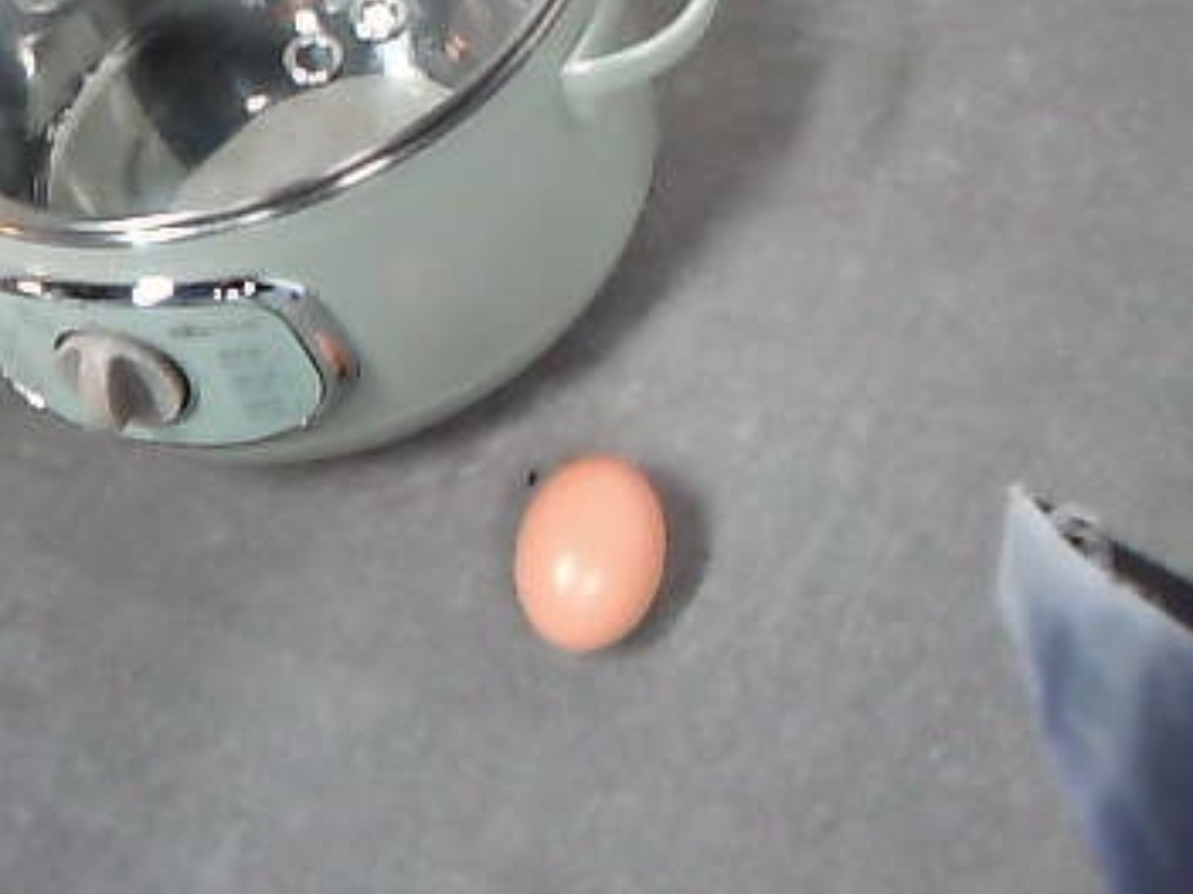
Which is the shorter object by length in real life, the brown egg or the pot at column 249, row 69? brown egg
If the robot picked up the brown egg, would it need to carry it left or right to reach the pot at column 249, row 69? left
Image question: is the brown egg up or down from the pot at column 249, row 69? down
